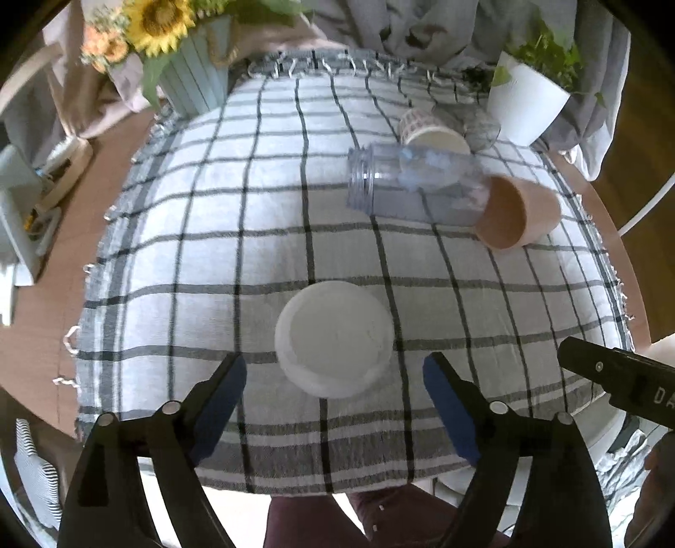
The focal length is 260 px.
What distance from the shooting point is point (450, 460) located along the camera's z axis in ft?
0.489

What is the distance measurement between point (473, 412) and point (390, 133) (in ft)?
1.074

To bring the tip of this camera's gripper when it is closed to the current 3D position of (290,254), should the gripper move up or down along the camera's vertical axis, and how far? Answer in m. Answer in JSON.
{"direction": "up", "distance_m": 0.061}

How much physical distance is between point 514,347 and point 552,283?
0.108 meters

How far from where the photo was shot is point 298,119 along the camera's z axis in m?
0.294

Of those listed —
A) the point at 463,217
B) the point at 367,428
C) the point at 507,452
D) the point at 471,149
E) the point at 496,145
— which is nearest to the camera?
the point at 507,452

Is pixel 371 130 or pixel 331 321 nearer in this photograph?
pixel 331 321

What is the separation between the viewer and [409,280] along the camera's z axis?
0.678ft

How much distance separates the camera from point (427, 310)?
197mm

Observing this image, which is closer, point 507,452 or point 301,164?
point 507,452

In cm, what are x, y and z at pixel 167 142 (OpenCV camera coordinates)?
(-24.2, -20.8, 27.5)

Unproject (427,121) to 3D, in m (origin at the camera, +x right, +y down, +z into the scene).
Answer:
(0.093, -0.167, 0.211)

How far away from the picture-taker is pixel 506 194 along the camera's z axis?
7.27 inches

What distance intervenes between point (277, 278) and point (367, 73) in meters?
0.444

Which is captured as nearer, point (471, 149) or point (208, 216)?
point (208, 216)

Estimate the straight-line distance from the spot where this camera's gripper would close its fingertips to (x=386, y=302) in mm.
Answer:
81

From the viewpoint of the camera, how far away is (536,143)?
34.3 centimetres

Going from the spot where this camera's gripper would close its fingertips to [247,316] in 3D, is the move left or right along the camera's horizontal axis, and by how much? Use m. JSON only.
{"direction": "left", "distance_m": 0.065}

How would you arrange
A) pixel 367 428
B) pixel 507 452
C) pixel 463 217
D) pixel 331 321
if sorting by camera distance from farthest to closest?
pixel 463 217 > pixel 367 428 > pixel 331 321 > pixel 507 452

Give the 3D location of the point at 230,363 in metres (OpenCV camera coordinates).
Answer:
(-0.044, 0.033, 0.099)

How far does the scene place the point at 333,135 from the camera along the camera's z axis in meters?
0.280

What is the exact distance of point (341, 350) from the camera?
4.80 inches

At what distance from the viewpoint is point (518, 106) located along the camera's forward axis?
10.49 inches

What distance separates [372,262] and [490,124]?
270 millimetres

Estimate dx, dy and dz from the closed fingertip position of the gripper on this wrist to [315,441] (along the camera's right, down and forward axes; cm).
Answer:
(-1.3, 7.1, 2.4)

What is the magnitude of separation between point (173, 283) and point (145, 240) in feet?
0.230

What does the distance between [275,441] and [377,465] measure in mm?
73
